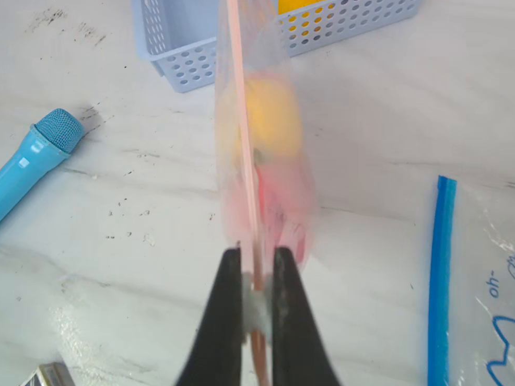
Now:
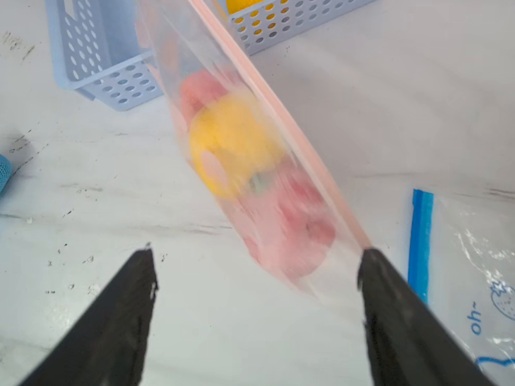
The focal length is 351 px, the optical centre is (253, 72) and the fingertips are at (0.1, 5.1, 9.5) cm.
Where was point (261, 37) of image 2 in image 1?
[306, 39]
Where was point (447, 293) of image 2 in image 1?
[467, 264]
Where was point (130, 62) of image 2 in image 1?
[199, 44]
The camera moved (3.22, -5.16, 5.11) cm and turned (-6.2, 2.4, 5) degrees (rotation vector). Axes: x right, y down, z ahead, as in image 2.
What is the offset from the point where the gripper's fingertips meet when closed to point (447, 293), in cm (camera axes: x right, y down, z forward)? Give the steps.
Same point in image 1: (467, 264)
Lens distortion: small
With the camera's turn undone = (467, 264) rotated by (6.2, -2.4, -5) degrees = (451, 196)
Parallax in y = 196 − 293 = -97 px
Pixels from centre = 196 − 72 = 124 px
Depth = (focal length × move down − pixels from centre × move ahead) ÷ parallax = (351 × (-5.16) − 124 × 5.11) ÷ (-97) = (-1811.16 − 633.64) ÷ (-97) = -2444.8 ÷ (-97) = 25.2 cm
Right of the camera ≈ 14.0 cm
Down from the camera ≈ 14.8 cm
From the fingertips = (right, down, depth) − fingertips = (14.0, 14.8, 25.2) − (0.1, 5.1, 9.5) = (13.9, 9.7, 15.7) cm
If I closed now, would that point be between the fingertips? no
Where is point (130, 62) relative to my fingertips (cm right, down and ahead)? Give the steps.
Same point in image 1: (199, 44)
Lens distortion: small
With the camera's turn undone = (199, 44) rotated by (6.2, -2.4, -5) degrees = (179, 11)
Parallax in y = 11 − 62 = -51 px
Pixels from centre = 11 − 72 = -61 px
Depth = (focal length × move down − pixels from centre × move ahead) ÷ parallax = (351 × (-5.16) − (-61) × 5.11) ÷ (-51) = (-1811.16 − (-311.71)) ÷ (-51) = -1499.45 ÷ (-51) = 29.4 cm
Right of the camera = (x − centre x) × depth ÷ focal length = (130 − 253) × 29.4 ÷ 351 = -10.3 cm
Down from the camera = (y − centre y) × depth ÷ focal length = (62 − 72) × 29.4 ÷ 351 = -0.8 cm
From the fingertips = (right, down, depth) − fingertips = (-10.3, -0.8, 29.4) − (0.1, 5.1, 9.5) = (-10.4, -5.9, 19.9) cm
If I closed now, would that point be between the fingertips? no
